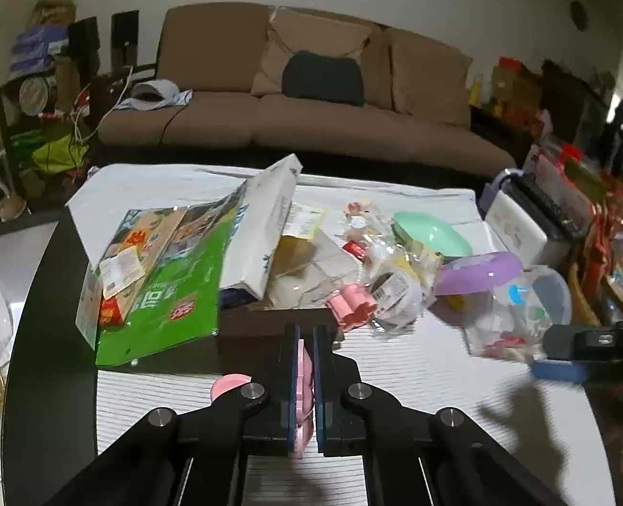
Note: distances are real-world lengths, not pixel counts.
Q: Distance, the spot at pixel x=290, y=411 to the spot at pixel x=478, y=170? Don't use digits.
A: One hundred forty centimetres.
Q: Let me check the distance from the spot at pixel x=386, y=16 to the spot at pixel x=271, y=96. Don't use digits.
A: Ninety-nine centimetres.
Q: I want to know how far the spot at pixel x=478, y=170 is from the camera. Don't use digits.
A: One hundred sixteen centimetres.
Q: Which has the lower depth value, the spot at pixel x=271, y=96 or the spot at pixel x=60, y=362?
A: The spot at pixel x=60, y=362.
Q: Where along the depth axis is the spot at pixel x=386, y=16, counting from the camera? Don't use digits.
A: One hundred thirty-five centimetres.
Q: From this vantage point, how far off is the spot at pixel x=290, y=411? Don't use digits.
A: Seven centimetres.
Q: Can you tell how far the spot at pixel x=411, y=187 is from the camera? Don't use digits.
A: Fifty-nine centimetres.
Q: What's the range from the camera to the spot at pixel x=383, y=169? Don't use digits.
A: One hundred nine centimetres.
